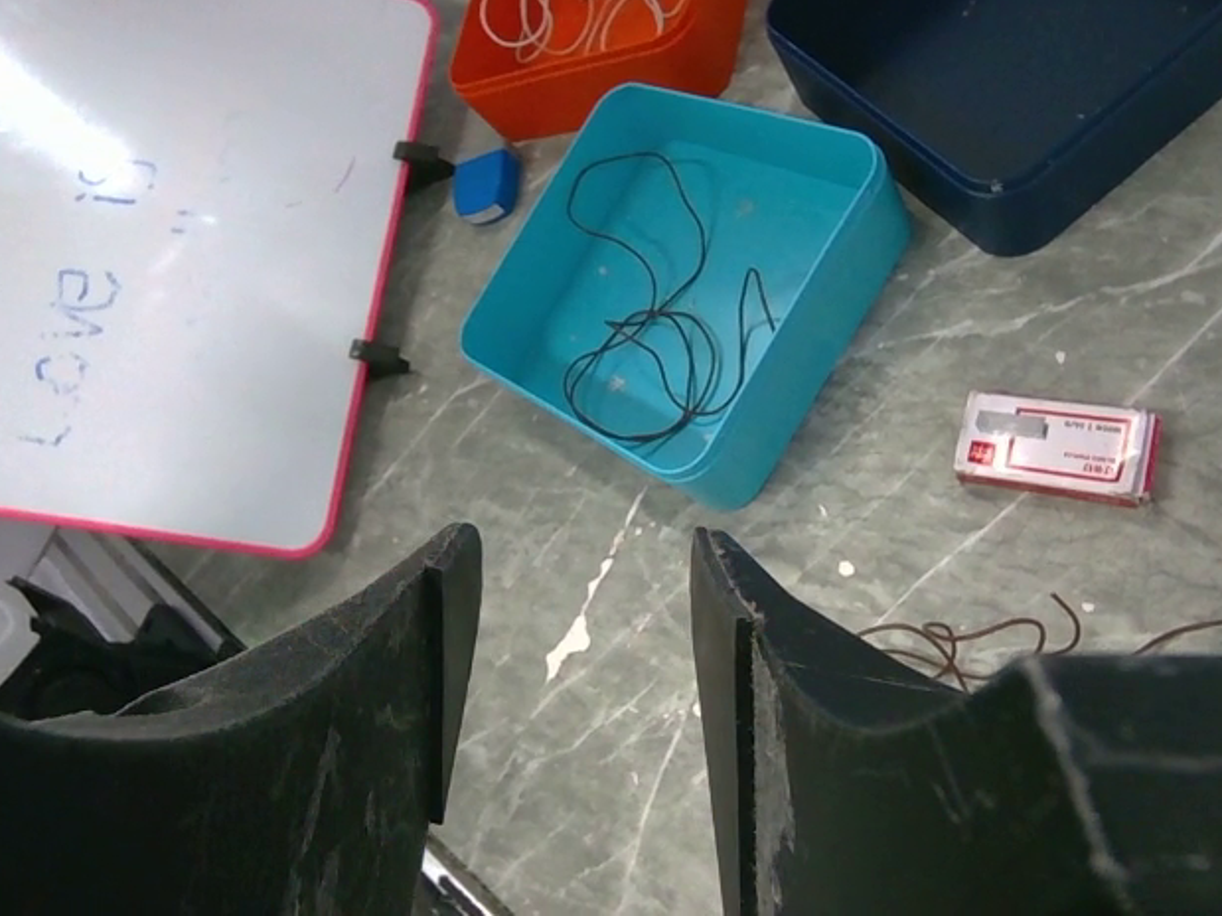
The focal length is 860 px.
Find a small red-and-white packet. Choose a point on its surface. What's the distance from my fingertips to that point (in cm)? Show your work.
Where the fingertips would meet: at (584, 546), depth ≈ 14.9 cm
Small red-and-white packet: at (1047, 447), depth ≈ 34.8 cm
Forward = object depth - fingertip depth = 34.8 - 14.9 = 19.9 cm
Right of the fingertips ≈ 18.1 cm
Down from the fingertips ≈ -1.5 cm
Straight-line distance = sqrt(forward^2 + right^2 + down^2) = sqrt(19.9^2 + 18.1^2 + (-1.5)^2) = 26.9 cm
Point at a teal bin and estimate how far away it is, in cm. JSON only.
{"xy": [680, 293], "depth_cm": 48.1}
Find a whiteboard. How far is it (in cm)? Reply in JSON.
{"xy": [111, 378], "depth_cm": 54.2}
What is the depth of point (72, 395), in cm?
53.6
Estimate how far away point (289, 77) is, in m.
0.601
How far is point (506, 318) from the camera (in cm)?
50.0
